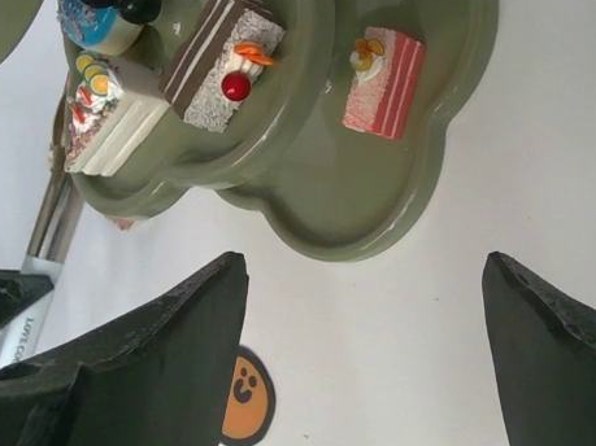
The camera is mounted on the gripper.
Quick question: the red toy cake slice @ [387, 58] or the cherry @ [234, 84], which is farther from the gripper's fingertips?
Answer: The red toy cake slice.
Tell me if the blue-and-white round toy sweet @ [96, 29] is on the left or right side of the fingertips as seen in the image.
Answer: Left.
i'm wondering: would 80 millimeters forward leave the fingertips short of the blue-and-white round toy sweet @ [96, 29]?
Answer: Yes.
